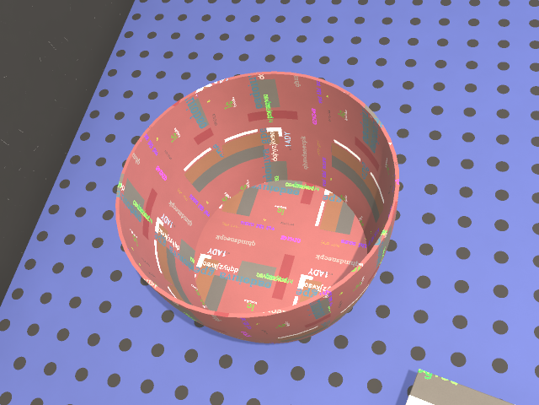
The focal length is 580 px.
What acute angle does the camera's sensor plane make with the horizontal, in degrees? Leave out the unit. 32
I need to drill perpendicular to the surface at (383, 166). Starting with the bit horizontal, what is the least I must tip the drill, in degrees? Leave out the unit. 6
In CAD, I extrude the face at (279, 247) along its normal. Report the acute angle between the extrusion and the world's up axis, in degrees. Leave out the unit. 0
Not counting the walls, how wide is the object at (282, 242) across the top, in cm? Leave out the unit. 18.6
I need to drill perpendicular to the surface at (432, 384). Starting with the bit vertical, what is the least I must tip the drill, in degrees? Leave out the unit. 9
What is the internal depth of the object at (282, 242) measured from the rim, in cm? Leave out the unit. 11.6
